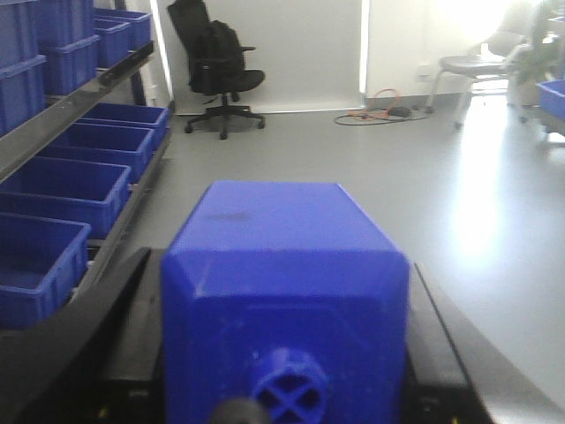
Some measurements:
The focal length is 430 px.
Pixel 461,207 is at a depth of 2.15 m.
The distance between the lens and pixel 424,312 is 0.09 m.
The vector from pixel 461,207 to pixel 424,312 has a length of 2.25 m.
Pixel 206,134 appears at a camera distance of 3.36 m.
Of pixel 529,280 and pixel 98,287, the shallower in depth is pixel 98,287.
